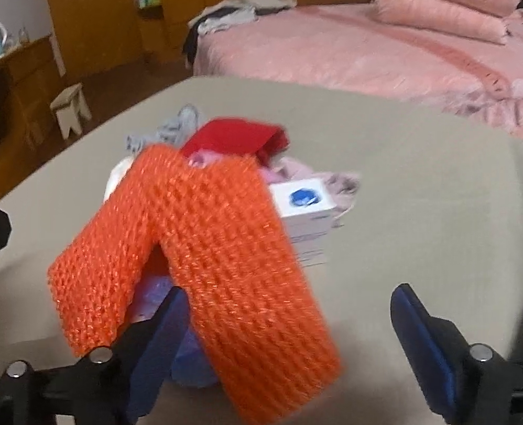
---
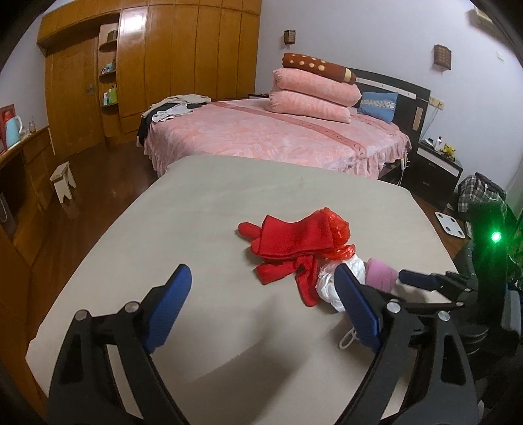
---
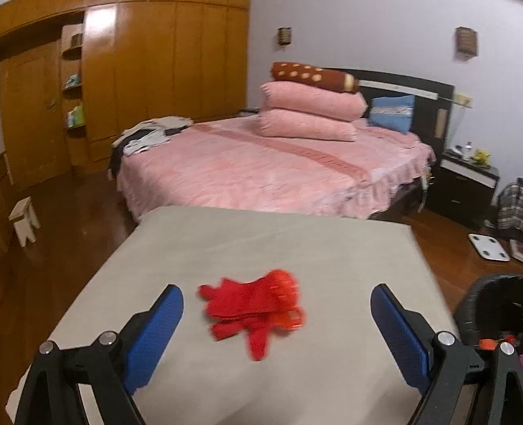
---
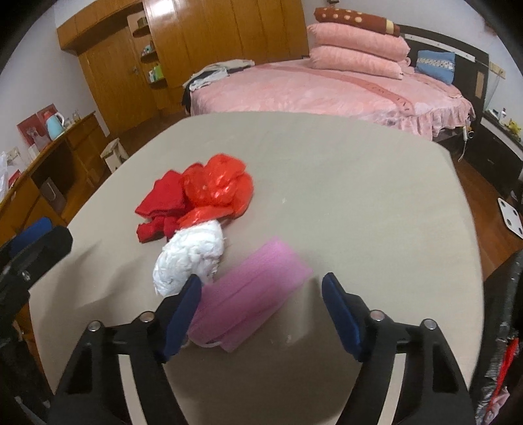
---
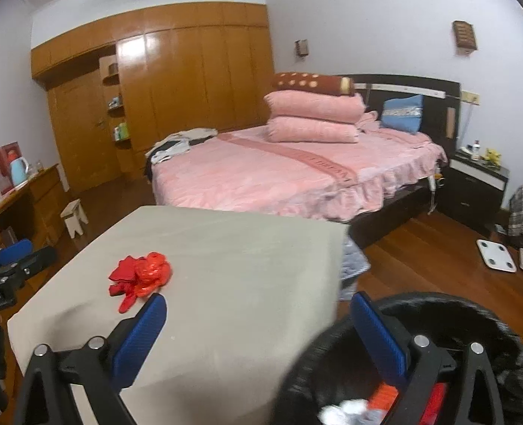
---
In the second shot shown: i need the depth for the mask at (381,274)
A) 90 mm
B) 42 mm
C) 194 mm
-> C) 194 mm
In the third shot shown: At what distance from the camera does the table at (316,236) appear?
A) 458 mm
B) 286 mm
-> A) 458 mm
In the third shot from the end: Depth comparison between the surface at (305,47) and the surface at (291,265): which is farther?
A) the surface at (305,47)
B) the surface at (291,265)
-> A) the surface at (305,47)
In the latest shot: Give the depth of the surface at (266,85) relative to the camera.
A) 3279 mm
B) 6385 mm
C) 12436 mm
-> A) 3279 mm
